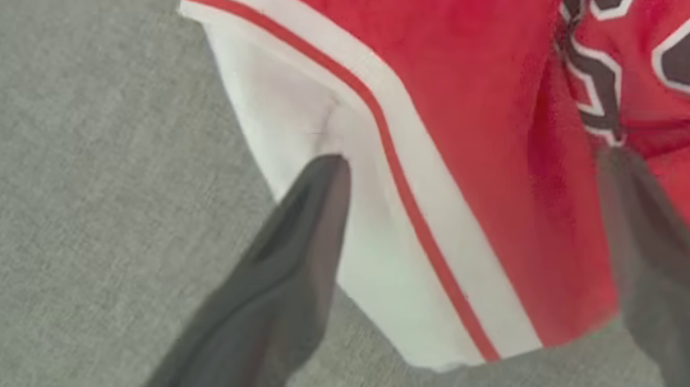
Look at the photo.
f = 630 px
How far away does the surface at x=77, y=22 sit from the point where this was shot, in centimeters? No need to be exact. 23 centimeters
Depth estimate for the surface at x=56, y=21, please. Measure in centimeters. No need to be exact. 24 centimeters
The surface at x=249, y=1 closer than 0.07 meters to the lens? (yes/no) no
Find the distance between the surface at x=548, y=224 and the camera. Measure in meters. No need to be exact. 0.16 meters
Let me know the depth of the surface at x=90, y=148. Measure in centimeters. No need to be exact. 23 centimeters
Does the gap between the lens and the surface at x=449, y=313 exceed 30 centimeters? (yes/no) no
